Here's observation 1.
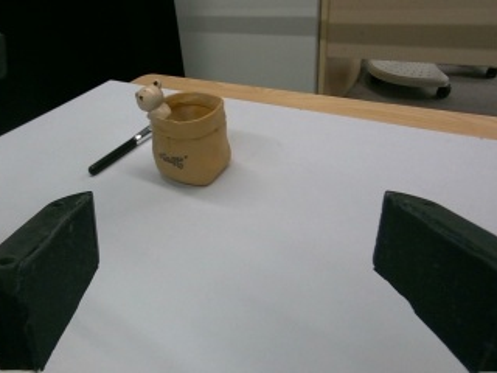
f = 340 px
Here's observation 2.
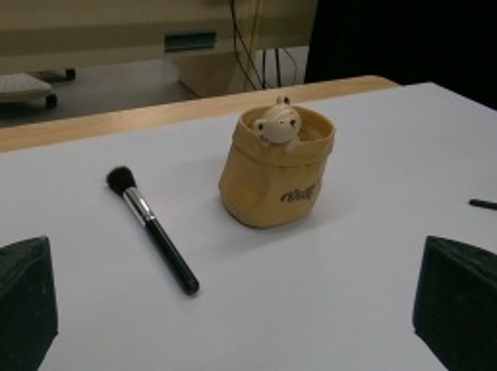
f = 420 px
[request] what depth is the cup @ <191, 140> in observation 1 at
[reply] About 32.3 cm
